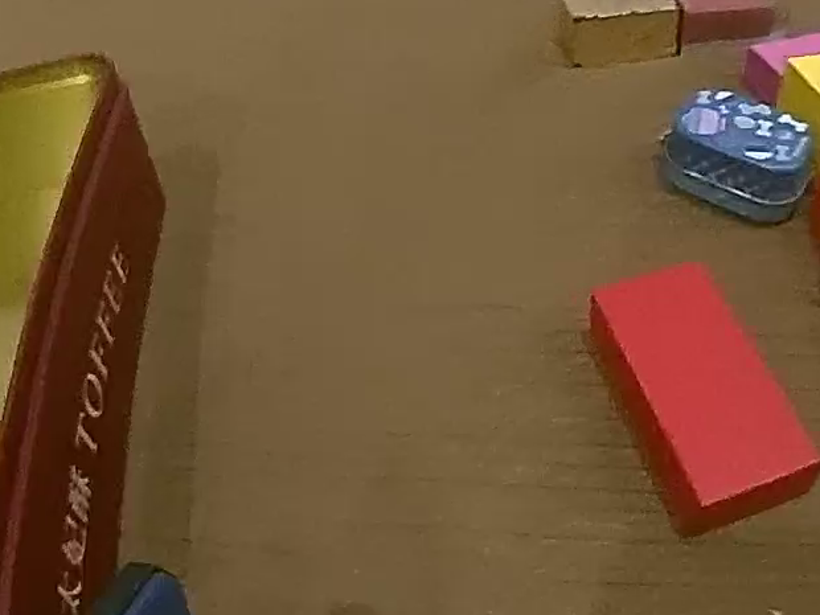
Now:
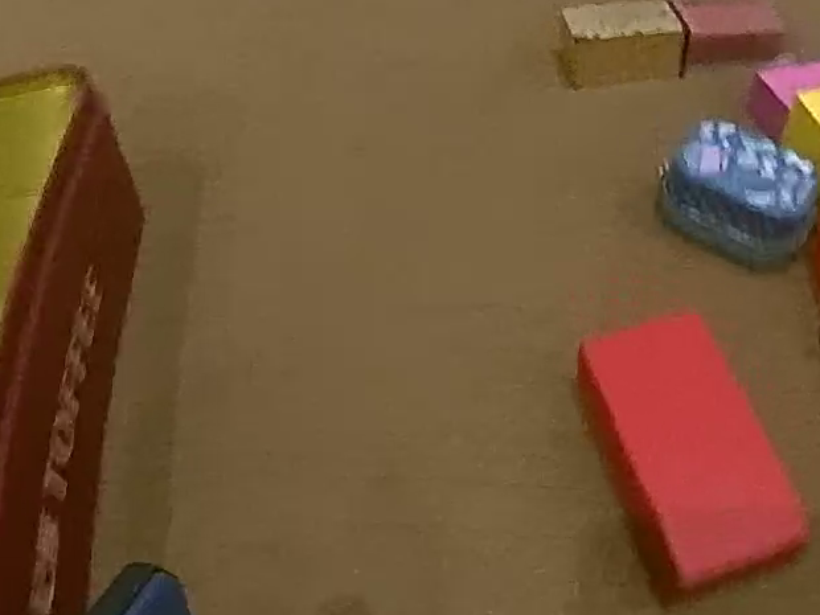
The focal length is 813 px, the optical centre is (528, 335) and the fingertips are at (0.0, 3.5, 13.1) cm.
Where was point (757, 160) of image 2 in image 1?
[753, 121]
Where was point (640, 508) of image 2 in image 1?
[656, 442]
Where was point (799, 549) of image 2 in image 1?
[813, 476]
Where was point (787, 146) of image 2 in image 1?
[782, 108]
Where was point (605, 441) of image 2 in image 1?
[618, 384]
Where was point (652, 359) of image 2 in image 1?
[661, 305]
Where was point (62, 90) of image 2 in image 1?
[84, 79]
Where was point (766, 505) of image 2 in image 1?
[777, 438]
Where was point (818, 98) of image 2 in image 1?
[809, 63]
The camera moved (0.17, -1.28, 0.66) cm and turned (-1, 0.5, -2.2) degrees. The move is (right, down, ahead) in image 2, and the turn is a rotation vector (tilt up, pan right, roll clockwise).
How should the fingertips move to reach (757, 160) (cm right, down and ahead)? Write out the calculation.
Match in image 1: (753, 121)
Lens distortion: too large to triangulate
Estimated depth ≈ 18.6 cm
Right of the camera ≈ 5.5 cm
Down from the camera ≈ -4.2 cm
Offset = (right, down, depth) - fingertips = (5.5, -4.2, 18.6) - (0.0, 3.5, 13.1) = (5.5, -7.7, 5.5) cm
Between the fingers? no
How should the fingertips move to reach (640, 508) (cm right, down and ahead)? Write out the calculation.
Match in image 1: (656, 442)
Lens distortion: small
With the camera's turn undone = (656, 442) rotated by (1, -0.5, 2.2) degrees = (645, 432)
Shift in y = 432 - 508 = -76 px
Pixels from centre = 432 - 335 = 97 px
Depth = (focal length × move down - pixels from centre × move ahead) / shift = (813 × (-1.28) - 97 × 0.66) / (-76) = (-1040.64 - 64.02) / (-76) = -1104.66 / (-76) = 14.5 cm
Right of the camera ≈ 2.1 cm
Down from the camera ≈ 3.2 cm
Offset = (right, down, depth) - fingertips = (2.1, 3.2, 14.5) - (0.0, 3.5, 13.1) = (2.1, -0.3, 1.4) cm
Between the fingers? maybe
